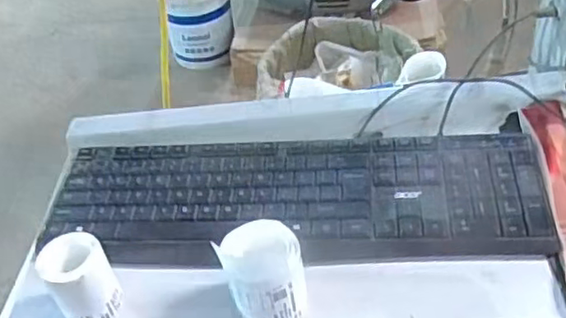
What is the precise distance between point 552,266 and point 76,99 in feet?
7.553

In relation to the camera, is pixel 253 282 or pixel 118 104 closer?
pixel 253 282

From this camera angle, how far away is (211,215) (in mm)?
551

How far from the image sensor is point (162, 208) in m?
0.563

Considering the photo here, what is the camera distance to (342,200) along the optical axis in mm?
542

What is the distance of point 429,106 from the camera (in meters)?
0.631

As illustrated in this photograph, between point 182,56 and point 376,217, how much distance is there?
2040 millimetres

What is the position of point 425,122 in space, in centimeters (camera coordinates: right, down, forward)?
(13.9, -3.5, 62.9)

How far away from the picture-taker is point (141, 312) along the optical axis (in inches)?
20.18

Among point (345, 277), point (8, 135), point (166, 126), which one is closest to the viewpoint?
point (345, 277)

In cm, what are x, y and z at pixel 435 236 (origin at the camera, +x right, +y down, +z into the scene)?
(12.0, 6.1, 50.8)

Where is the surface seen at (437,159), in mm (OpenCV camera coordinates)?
(134, 1, 564)

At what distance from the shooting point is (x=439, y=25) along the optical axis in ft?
7.787

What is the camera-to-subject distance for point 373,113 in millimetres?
642

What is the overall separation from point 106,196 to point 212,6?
1952 millimetres

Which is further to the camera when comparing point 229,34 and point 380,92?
point 229,34

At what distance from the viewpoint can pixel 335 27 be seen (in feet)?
4.866

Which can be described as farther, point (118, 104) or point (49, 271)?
point (118, 104)

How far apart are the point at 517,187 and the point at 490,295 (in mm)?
97

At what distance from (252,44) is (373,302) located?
6.485 ft

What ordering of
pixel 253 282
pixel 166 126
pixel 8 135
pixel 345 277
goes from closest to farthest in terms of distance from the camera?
1. pixel 253 282
2. pixel 345 277
3. pixel 166 126
4. pixel 8 135

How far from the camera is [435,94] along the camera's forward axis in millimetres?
633

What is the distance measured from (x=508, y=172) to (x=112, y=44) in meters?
2.405
